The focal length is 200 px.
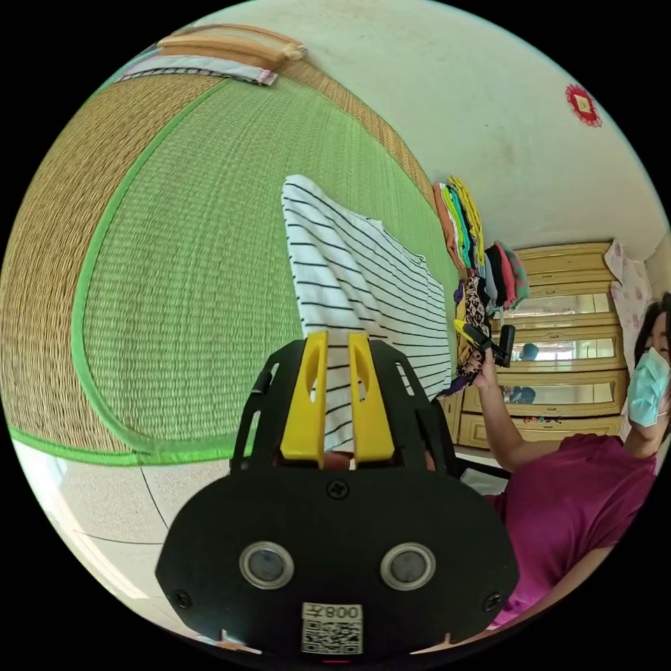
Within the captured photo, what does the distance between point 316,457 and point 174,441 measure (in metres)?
0.137

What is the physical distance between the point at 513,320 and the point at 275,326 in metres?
1.776

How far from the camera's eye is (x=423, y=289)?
0.442 metres

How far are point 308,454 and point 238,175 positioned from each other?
258 millimetres

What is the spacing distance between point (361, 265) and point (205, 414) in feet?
0.848

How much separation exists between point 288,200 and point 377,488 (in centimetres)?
25.7

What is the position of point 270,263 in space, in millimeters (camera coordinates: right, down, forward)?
(-69, -78, 184)

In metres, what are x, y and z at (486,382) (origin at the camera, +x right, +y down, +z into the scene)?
(0.418, 0.117, 0.456)

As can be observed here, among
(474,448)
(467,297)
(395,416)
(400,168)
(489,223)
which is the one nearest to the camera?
(395,416)

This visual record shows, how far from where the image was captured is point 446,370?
52.2 centimetres

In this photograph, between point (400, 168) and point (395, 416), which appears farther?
point (400, 168)

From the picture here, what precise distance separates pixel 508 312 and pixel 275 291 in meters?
1.770

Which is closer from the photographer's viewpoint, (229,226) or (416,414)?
(416,414)

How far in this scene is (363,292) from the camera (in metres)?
0.260

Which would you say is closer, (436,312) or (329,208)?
(329,208)

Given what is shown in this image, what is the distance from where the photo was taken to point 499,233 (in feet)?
3.322

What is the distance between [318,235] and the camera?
21.3cm

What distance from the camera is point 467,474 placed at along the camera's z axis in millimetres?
732

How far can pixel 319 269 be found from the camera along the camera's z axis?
0.203 meters

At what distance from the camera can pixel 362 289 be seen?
258 mm

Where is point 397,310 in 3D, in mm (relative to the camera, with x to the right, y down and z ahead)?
(105, -54, 338)

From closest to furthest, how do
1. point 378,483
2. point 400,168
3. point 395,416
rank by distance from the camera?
point 378,483, point 395,416, point 400,168

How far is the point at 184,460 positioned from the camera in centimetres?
11.5
